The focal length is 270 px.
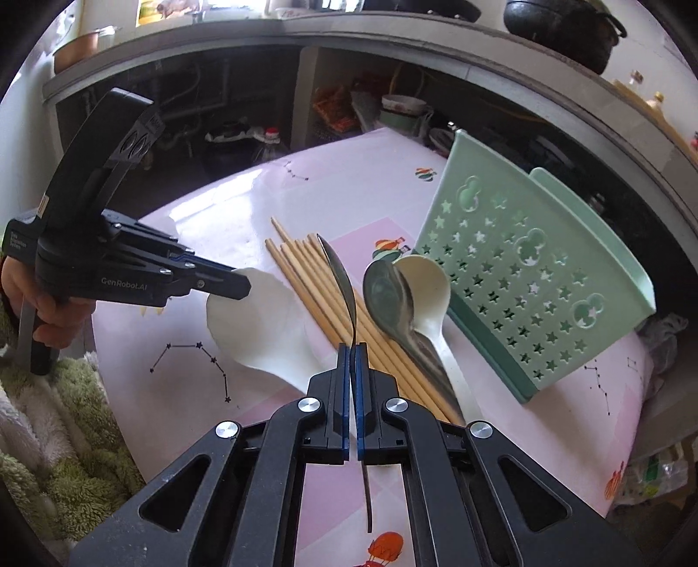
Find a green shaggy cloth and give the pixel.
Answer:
(57,436)

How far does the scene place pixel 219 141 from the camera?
0.857 m

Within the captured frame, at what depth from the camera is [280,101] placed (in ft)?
3.624

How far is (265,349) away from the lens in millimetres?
182

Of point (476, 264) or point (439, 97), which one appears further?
point (439, 97)

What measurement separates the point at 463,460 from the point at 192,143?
4.852 feet

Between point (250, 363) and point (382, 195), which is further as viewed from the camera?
point (382, 195)

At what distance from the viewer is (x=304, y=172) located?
35.9 cm

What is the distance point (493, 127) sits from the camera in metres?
0.722

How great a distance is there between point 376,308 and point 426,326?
4.6 centimetres

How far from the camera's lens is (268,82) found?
99.2 cm

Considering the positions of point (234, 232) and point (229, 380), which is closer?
point (229, 380)

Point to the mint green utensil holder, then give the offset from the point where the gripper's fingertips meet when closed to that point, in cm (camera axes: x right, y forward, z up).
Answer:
(527,279), offset (11.4, 2.6, 4.2)

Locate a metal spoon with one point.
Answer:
(343, 279)

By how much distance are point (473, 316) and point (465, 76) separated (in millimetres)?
452

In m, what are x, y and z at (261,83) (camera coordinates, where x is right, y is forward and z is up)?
(-0.469, 0.974, 1.001)

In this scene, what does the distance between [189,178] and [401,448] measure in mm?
1423

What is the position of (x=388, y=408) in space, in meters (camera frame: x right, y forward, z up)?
(0.009, 0.076, -0.037)

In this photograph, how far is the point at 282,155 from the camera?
897 mm

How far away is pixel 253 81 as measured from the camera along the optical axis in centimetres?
94.3
